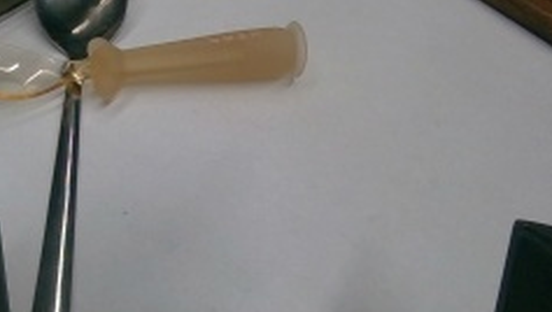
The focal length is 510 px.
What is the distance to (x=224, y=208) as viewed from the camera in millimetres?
157

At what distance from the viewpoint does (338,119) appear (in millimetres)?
198

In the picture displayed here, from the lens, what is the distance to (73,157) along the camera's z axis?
15.6cm

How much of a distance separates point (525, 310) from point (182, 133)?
0.121 meters

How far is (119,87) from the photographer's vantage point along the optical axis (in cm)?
17.9

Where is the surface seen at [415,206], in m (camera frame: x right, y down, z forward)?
(0.046, 0.017, 0.175)

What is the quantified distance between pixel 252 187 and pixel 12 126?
8.3 cm

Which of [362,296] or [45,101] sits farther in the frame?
[45,101]

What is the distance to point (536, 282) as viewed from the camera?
8.2 cm

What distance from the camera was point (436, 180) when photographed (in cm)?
18.6

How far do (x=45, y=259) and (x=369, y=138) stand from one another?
0.397 ft

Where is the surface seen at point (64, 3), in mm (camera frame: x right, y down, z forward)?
(-82, -59, 191)

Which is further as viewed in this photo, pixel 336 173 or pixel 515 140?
pixel 515 140

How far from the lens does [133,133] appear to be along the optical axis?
17.0 centimetres

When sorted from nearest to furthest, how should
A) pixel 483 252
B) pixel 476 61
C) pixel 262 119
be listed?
pixel 483 252
pixel 262 119
pixel 476 61

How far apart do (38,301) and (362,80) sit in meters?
0.153

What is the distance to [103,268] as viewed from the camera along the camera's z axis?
132 mm
